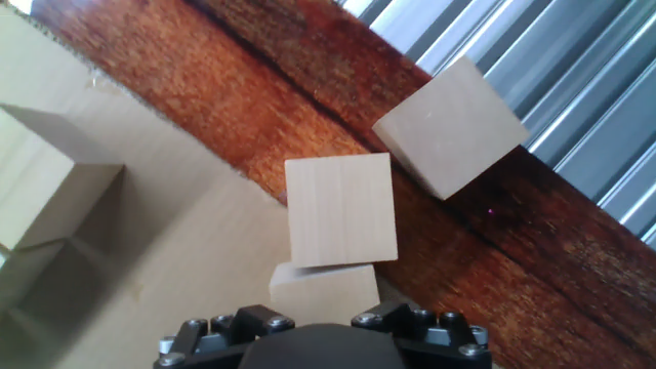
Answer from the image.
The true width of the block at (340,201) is six centimetres.
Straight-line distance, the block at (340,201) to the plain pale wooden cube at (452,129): seven centimetres.
